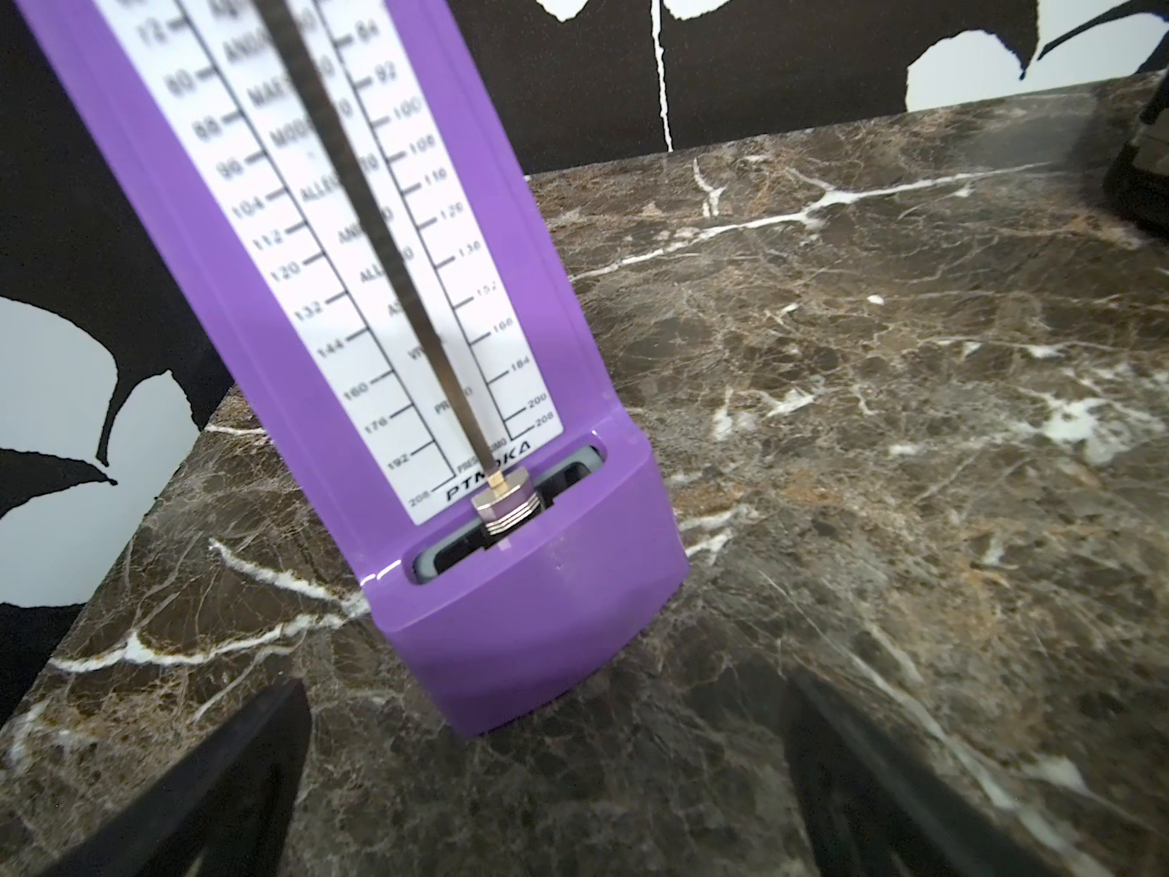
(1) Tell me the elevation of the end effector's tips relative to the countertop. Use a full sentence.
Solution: To bring its tips level with the countertop, the hand must descend 0.063 metres.
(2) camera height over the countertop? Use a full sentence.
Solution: The camera is 0.166 metres above the countertop.
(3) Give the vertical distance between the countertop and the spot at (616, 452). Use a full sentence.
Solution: The spot at (616, 452) is 0.064 metres above the countertop.
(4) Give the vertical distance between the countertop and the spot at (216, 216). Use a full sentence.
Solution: The spot at (216, 216) is 0.141 metres above the countertop.
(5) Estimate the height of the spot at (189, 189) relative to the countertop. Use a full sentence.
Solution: Relative to the countertop, the height of the spot at (189, 189) is 0.145 metres.
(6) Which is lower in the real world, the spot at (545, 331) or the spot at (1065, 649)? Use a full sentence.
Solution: Of the spot at (545, 331) and the spot at (1065, 649), the spot at (1065, 649) is lower.
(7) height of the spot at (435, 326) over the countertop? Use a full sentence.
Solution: The spot at (435, 326) is 0.113 metres above the countertop.
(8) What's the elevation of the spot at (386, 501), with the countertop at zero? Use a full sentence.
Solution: Relative to the countertop, the height of the spot at (386, 501) is 0.084 metres.
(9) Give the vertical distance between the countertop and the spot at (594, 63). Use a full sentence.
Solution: Relative to the countertop, the height of the spot at (594, 63) is 0.056 metres.
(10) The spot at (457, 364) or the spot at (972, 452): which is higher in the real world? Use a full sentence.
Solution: Of the spot at (457, 364) and the spot at (972, 452), the spot at (457, 364) is higher.
